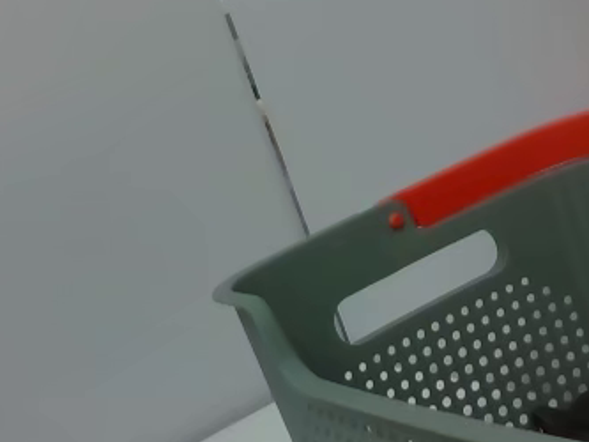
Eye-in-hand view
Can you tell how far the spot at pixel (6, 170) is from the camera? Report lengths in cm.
Approximately 84.3 cm.

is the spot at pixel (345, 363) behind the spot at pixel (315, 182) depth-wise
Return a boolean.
False

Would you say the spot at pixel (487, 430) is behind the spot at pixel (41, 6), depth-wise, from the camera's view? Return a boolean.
False

